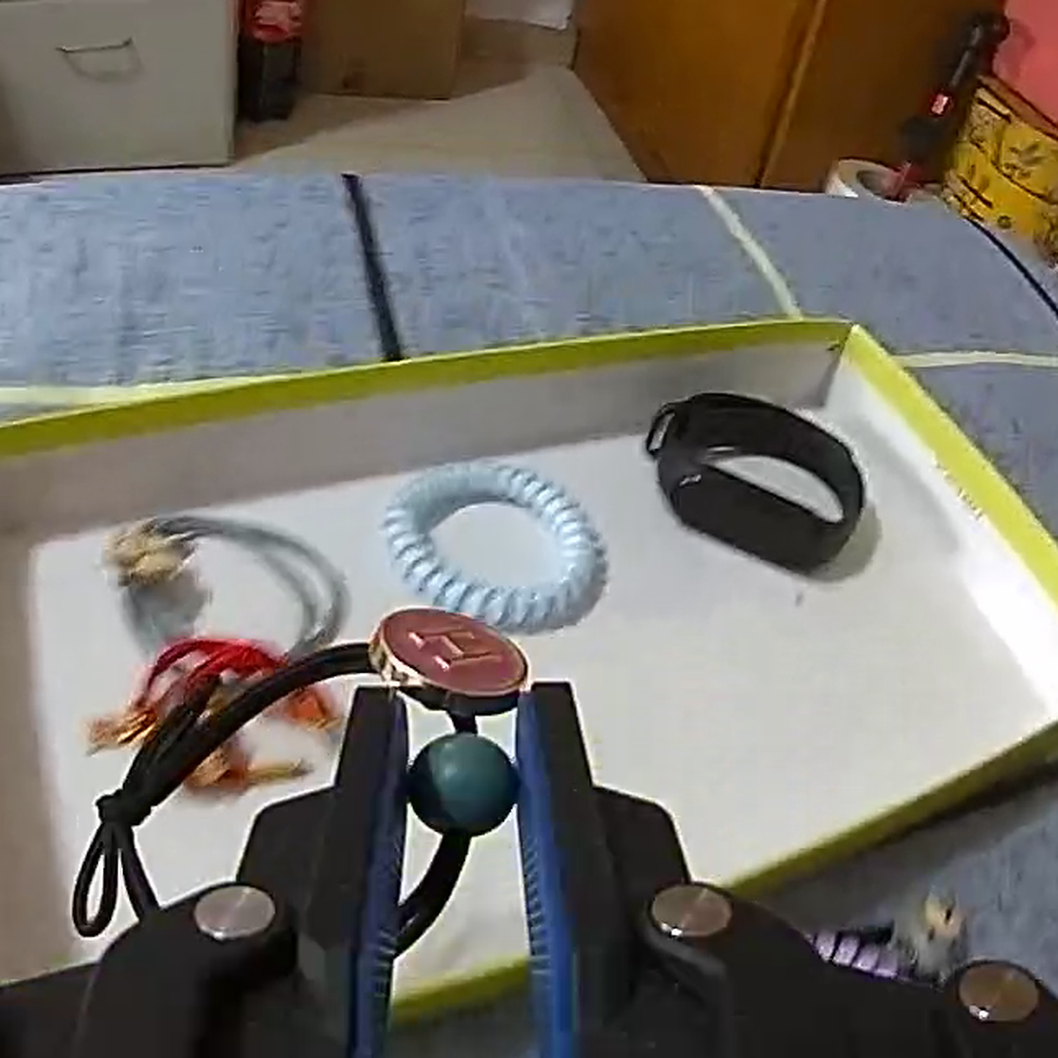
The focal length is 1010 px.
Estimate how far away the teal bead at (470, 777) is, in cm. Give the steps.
Physical size ≈ 1.3 cm
Edges: (424, 824), (501, 747)
Size in pixels = √((501 - 424)² + (824 - 747)²) = 109 px
Depth = focal length · physical size / size in pixels = 1010 · 1.3 / 109 = 12.0 cm
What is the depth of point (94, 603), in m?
0.23
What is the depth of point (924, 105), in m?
1.07
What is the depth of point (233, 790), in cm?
20.2
